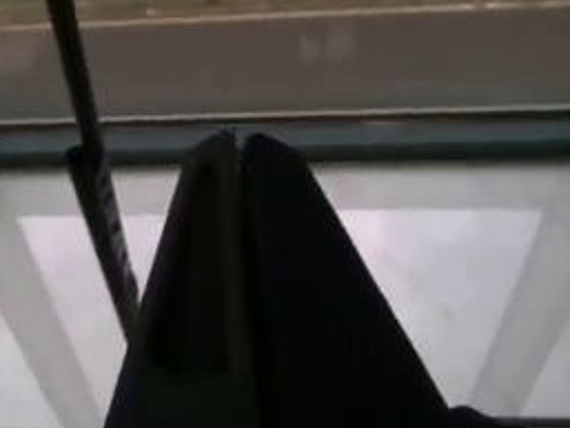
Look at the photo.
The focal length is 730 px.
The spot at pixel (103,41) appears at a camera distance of 1.41 m.
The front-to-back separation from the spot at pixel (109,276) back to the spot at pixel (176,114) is 0.78 m.
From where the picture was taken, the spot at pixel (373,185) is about 1.48 m away.
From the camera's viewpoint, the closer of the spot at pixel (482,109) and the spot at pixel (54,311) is the spot at pixel (54,311).
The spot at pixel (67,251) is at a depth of 1.40 m.
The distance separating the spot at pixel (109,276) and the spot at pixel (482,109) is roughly 1.01 m.
